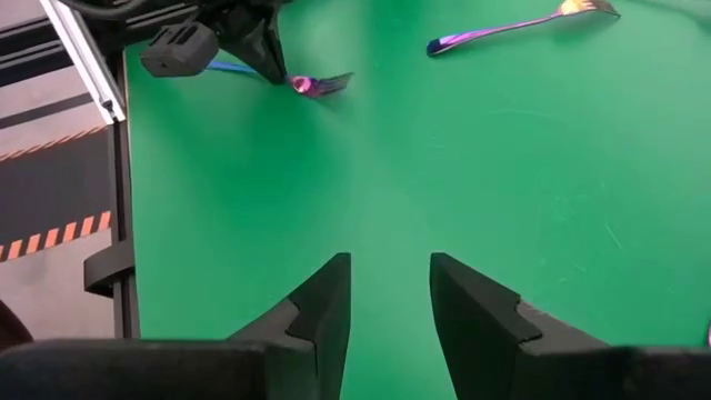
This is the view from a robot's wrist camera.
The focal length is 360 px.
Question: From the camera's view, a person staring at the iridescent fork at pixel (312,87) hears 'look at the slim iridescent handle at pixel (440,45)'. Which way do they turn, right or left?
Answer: right

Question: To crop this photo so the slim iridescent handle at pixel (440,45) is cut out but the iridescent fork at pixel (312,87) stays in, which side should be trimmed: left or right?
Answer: right

